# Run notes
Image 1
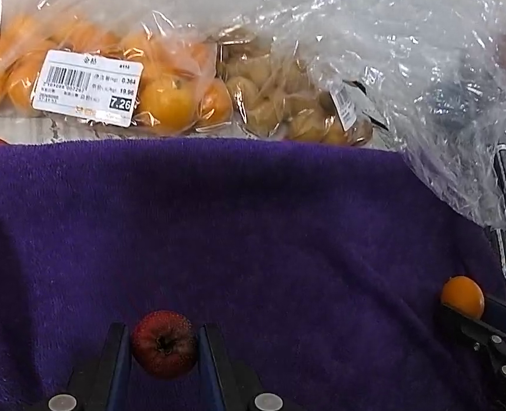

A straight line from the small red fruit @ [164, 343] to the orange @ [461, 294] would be 18.6 cm long.
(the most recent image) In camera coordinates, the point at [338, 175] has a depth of 21.4 cm.
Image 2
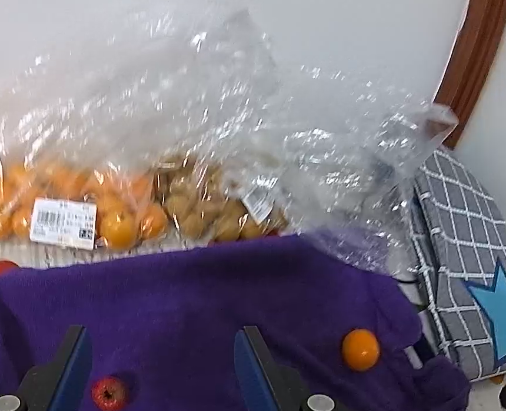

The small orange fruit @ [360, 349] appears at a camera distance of 25.9 cm.
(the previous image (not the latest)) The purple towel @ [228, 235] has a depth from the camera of 18.0 cm.
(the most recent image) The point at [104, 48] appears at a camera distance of 26.6 cm.
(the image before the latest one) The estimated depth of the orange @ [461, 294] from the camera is 19.8 cm.
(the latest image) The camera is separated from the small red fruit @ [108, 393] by 18.7 cm.
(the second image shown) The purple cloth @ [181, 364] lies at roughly 23.2 cm from the camera.
